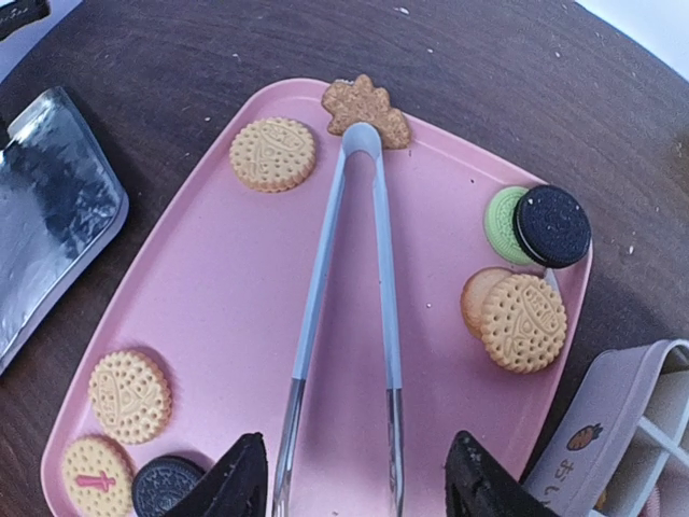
Estimate the distance from the fingertips to the round tan cookie at 273,150. I need it in centimeters. -> 15.5 cm
Estimate the distance from the fingertips to the black cookie at 551,223. I need it in centimeters. -> 14.9 cm
Estimate the distance from the fingertips to the tan biscuit at 355,102. I need it in centimeters. -> 17.1 cm
